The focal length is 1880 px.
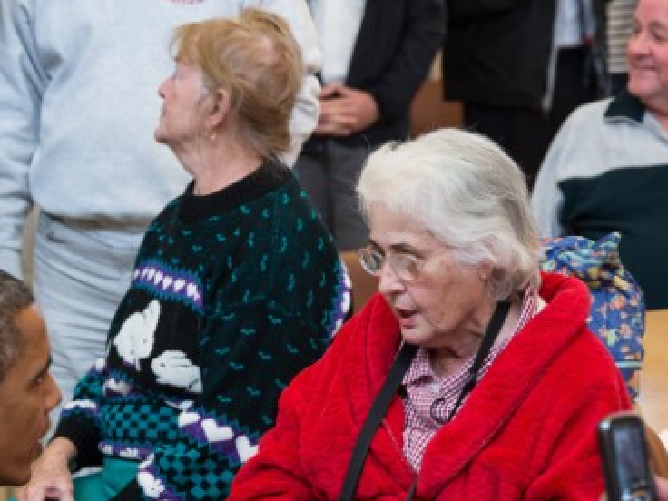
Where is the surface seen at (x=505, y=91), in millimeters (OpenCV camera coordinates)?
(555, -515, 6124)

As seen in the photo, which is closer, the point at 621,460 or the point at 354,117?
the point at 621,460

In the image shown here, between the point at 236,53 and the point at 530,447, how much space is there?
0.91 m

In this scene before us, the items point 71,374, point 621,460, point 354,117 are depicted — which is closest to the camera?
point 621,460

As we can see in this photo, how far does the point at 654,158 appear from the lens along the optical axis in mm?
4006

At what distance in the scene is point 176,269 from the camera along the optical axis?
9.34 feet

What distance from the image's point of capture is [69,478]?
9.59 feet

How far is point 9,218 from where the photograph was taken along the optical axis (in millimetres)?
3514

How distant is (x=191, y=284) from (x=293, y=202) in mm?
201

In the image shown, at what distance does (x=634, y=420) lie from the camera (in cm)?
167

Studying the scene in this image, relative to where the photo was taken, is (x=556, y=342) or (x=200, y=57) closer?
(x=556, y=342)

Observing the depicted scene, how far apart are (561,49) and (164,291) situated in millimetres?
3690

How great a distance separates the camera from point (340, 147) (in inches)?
207

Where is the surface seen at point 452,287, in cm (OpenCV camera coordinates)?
(15, 5, 244)

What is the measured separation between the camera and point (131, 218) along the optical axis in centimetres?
338

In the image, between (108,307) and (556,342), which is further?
(108,307)

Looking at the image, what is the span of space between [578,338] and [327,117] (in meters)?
2.87

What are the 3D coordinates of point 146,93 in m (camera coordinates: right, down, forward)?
(-0.34, -0.29, 3.41)

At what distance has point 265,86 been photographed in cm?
291

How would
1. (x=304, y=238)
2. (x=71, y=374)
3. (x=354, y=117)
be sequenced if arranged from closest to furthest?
(x=304, y=238), (x=71, y=374), (x=354, y=117)

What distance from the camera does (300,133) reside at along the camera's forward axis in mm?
3432

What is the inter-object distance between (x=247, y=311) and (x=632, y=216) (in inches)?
55.5

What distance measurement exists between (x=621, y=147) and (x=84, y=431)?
155 cm
